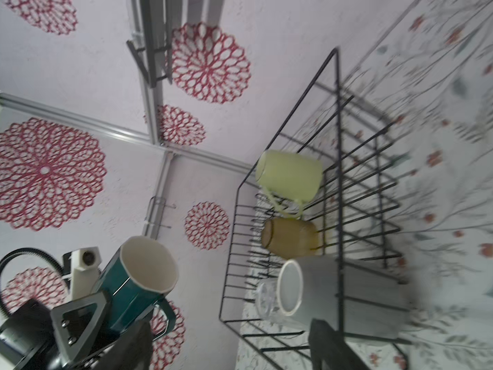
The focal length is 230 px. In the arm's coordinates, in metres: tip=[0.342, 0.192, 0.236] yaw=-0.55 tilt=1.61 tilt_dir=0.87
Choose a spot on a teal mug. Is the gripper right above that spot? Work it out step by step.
Teal mug: pixel (137, 279)
Spot straight below the gripper: right of the image
Gap right in the image ≈ -0.111 m
Gap up in the image ≈ 0.155 m
Image right, in the arm's axes = (cos(yaw), sin(yaw)) = (cos(-0.55), sin(-0.55)) = (0.853, -0.523)
Image up, in the arm's axes = (-sin(yaw), cos(yaw)) = (0.523, 0.853)
Move = gap right × image right + gap up × image up = -0.111 × (0.853, -0.523) + 0.155 × (0.523, 0.853) = (-0.014, 0.190) m
Goal = tip + move = (0.342, 0.192) + (-0.014, 0.190) = (0.328, 0.382) m
Length of the move = √((-0.014)² + 0.190²) = 0.191 m
Lined up (within 0.02 m)? 0.191 ≥ 0.02, so no
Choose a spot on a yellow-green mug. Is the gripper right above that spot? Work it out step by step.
Yellow-green mug: pixel (289, 173)
Spot straight below the gripper: right of the image
Gap right in the image ≈ 0.025 m, after correcting for the viewing angle (in raw pixels, the point is left of the landing spot)
Gap up in the image ≈ 0.324 m
Image right, in the arm's axes = (cos(yaw), sin(yaw)) = (cos(-0.55), sin(-0.55)) = (0.853, -0.523)
Image up, in the arm's axes = (-sin(yaw), cos(yaw)) = (0.523, 0.853)
Move = gap right × image right + gap up × image up = 0.025 × (0.853, -0.523) + 0.324 × (0.523, 0.853) = (0.191, 0.263) m
Goal = tip + move = (0.342, 0.192) + (0.191, 0.263) = (0.533, 0.455) m
Length of the move = √(0.191² + 0.263²) = 0.325 m
Lined up (within 0.02 m)? 0.325 ≥ 0.02, so no
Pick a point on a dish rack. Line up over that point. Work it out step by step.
Dish rack: pixel (358, 151)
Spot straight below the gripper: right of the image
Gap right in the image ≈ 0.088 m, after correcting for the viewing angle (in raw pixels, the point is left of the landing spot)
Gap up in the image ≈ 0.302 m
Image right, in the arm's axes = (cos(yaw), sin(yaw)) = (cos(-0.55), sin(-0.55)) = (0.853, -0.523)
Image up, in the arm's axes = (-sin(yaw), cos(yaw)) = (0.523, 0.853)
Move = gap right × image right + gap up × image up = 0.088 × (0.853, -0.523) + 0.302 × (0.523, 0.853) = (0.233, 0.212) m
Goal = tip + move = (0.342, 0.192) + (0.233, 0.212) = (0.575, 0.404) m
Length of the move = √(0.233² + 0.212²) = 0.315 m
Lined up already (within 0.02 m)? 0.315 ≥ 0.02, so no
